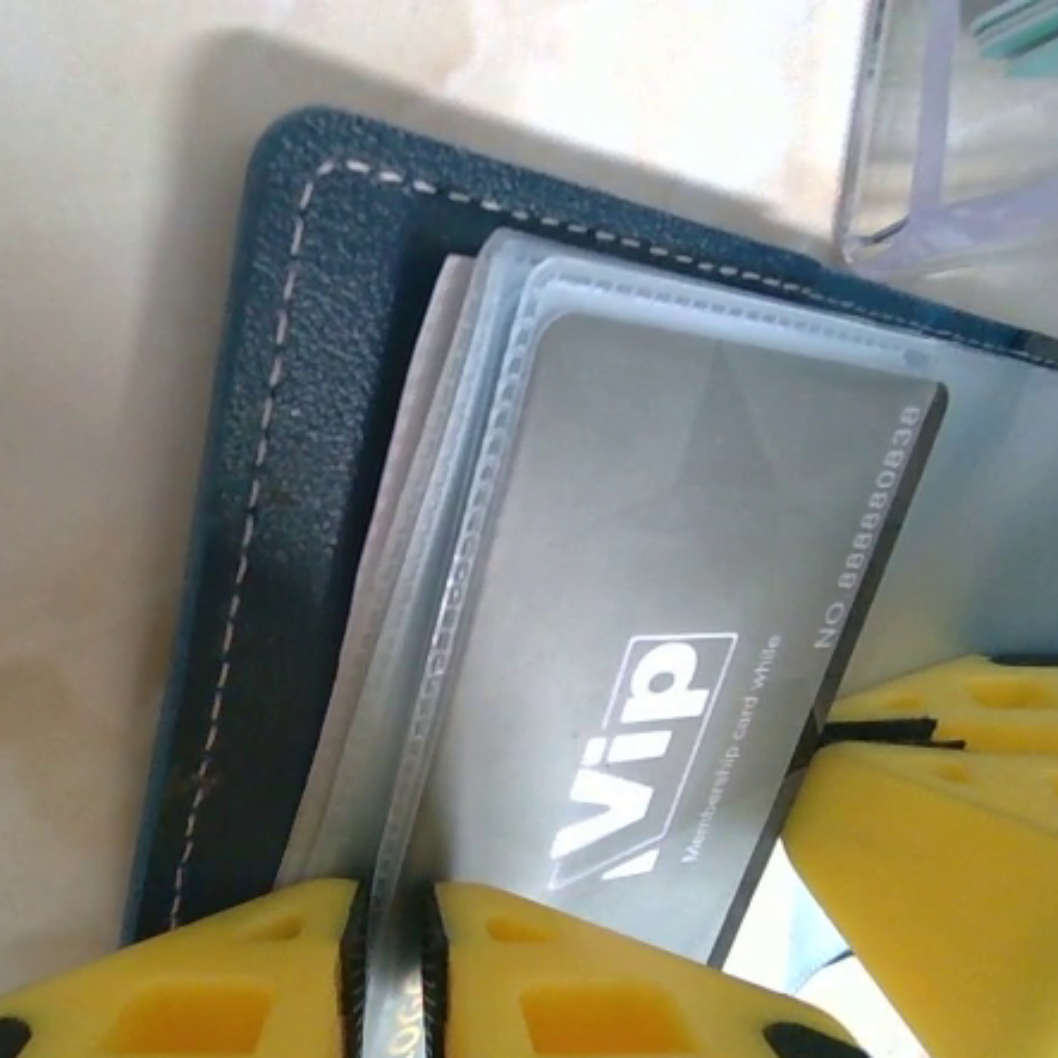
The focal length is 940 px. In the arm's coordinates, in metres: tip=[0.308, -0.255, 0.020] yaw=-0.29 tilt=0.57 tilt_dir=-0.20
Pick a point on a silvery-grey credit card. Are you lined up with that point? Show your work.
Silvery-grey credit card: at (693, 550)
Where the gripper would land: (398, 924)
Error right in the image: about 0.028 m
Error up in the image: about 0.035 m
Image right, in the arm's axes = (cos(yaw), sin(yaw)) = (cos(-0.29), sin(-0.29)) = (0.958, -0.286)
Image up, in the arm's axes = (-sin(yaw), cos(yaw)) = (0.286, 0.958)
Move = error right * image right + error up * image up = 0.028 * (0.958, -0.286) + 0.035 * (0.286, 0.958) = (0.037, 0.026) m
New position = tip + move = (0.308, -0.255) + (0.037, 0.026) = (0.345, -0.229) m
Distance to move = sqrt(0.037^2 + 0.026^2) = 0.045 m
Lined up (within 0.02 m)? 0.045 >= 0.02, so no
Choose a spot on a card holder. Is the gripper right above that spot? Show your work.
Card holder: at (292, 431)
Where the gripper would land: (398, 924)
Error right in the image: about -0.010 m
Error up in the image: about 0.051 m
Image right, in the arm's axes = (cos(yaw), sin(yaw)) = (cos(-0.29), sin(-0.29)) = (0.958, -0.286)
Image up, in the arm's axes = (-sin(yaw), cos(yaw)) = (0.286, 0.958)
Move = error right * image right + error up * image up = -0.010 * (0.958, -0.286) + 0.051 * (0.286, 0.958) = (0.005, 0.052) m
New position = tip + move = (0.308, -0.255) + (0.005, 0.052) = (0.313, -0.203) m
Distance to move = sqrt(0.005^2 + 0.052^2) = 0.052 m
Lined up (within 0.02 m)? 0.052 >= 0.02, so no
